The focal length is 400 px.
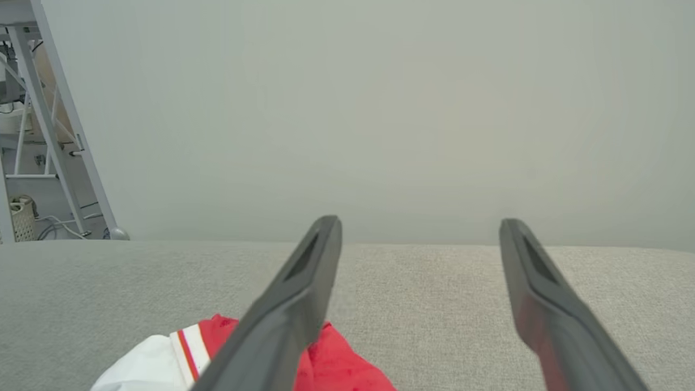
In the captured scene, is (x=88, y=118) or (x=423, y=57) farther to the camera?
(x=88, y=118)

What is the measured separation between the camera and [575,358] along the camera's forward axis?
0.06m

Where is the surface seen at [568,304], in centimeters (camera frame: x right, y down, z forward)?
(4.3, 2.1, 7.1)

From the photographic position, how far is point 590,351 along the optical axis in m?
0.06

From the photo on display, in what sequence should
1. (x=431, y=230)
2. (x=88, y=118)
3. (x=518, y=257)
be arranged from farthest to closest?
(x=88, y=118)
(x=431, y=230)
(x=518, y=257)

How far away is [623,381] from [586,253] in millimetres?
463

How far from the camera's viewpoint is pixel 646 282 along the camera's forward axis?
367 mm

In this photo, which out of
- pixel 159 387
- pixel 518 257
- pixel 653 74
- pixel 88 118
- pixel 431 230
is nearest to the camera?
pixel 518 257

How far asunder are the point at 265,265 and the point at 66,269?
24.1 cm

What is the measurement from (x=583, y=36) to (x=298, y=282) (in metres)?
0.57

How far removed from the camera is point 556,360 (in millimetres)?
66

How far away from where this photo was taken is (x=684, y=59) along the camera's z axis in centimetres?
46.2

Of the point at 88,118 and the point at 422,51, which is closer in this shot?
the point at 422,51

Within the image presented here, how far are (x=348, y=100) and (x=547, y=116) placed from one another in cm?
30.6

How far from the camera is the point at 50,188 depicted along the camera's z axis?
209.6 cm

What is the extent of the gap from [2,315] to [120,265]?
0.371 feet

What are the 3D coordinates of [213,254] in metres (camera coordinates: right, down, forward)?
(-0.163, 0.074, 0.520)

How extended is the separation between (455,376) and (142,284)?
0.35 metres

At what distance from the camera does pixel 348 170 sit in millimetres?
690

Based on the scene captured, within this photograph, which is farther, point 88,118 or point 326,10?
point 88,118

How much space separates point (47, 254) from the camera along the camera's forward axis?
1.880 feet

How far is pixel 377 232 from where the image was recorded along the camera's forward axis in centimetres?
72.0

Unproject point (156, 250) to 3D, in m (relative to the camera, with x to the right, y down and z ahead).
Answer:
(-0.243, 0.071, 0.550)
